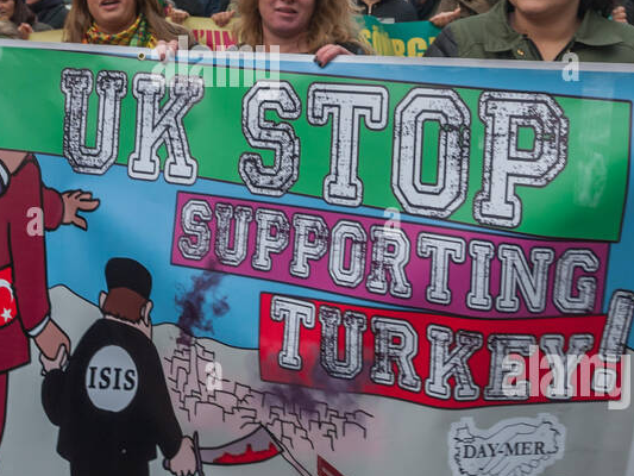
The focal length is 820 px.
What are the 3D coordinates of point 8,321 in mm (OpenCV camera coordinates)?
(-888, 242, 2339)

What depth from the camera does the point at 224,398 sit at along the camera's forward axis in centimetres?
227

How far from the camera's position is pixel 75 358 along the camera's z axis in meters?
2.32

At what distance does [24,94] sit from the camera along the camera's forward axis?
240 centimetres

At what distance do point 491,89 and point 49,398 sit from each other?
1483mm

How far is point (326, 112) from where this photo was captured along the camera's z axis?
229 centimetres

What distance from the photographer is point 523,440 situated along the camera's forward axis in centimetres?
221

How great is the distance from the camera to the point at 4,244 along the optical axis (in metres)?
2.34

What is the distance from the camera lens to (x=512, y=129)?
2.22 metres

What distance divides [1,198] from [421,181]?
121cm

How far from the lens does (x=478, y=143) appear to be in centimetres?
223

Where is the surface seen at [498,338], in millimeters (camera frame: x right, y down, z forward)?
(449, 243, 2209)

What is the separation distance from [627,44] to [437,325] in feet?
3.39

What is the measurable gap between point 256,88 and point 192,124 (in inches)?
8.3

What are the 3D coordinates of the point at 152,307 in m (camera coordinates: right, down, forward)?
(-0.46, 0.19, 2.28)

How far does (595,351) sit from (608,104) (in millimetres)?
625

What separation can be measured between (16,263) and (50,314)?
18cm

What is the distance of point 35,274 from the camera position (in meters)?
2.34
